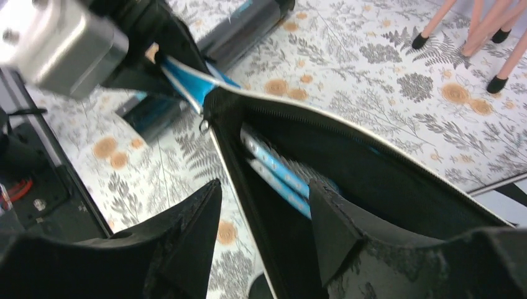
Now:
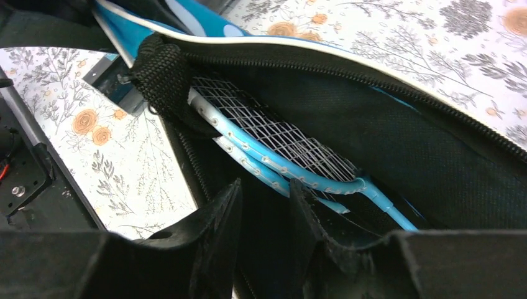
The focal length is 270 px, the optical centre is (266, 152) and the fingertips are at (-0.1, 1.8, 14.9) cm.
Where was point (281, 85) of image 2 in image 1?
[291, 131]
